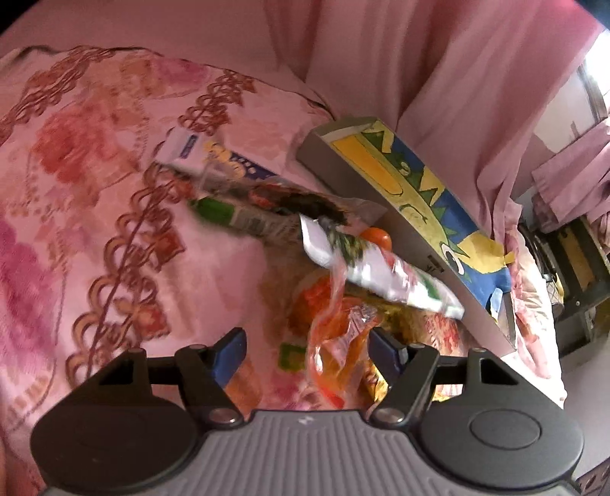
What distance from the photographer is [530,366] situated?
37.4 centimetres

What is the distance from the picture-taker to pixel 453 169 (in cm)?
52.7

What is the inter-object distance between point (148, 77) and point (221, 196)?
17.7 cm

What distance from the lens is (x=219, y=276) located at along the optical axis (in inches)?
6.73

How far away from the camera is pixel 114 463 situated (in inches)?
1.42

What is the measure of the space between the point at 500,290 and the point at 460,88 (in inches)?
15.14

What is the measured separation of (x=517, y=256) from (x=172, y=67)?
2.219 ft

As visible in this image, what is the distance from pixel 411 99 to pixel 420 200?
8.67 inches

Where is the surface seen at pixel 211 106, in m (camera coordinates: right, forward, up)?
(-0.097, 0.242, 0.160)

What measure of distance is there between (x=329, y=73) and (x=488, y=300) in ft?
1.429

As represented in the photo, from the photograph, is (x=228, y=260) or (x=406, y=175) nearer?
(x=228, y=260)

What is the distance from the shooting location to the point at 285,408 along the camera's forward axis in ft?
0.510

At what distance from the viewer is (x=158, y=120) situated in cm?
20.0

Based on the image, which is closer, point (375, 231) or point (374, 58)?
point (375, 231)

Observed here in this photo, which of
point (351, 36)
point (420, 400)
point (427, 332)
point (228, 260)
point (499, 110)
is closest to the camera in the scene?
point (420, 400)

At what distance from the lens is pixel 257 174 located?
21.9cm

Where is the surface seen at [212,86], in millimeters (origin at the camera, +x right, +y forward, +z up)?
(-106, 255, 199)

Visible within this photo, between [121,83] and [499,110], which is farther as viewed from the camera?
[499,110]

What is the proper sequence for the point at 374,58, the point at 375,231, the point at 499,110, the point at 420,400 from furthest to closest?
1. the point at 499,110
2. the point at 374,58
3. the point at 375,231
4. the point at 420,400

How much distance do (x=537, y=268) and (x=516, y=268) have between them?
10.3 cm

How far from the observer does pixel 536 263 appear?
55.0 cm

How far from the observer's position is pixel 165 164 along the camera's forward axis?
0.580ft

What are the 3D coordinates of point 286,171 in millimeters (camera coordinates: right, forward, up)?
(-20, 258, 89)
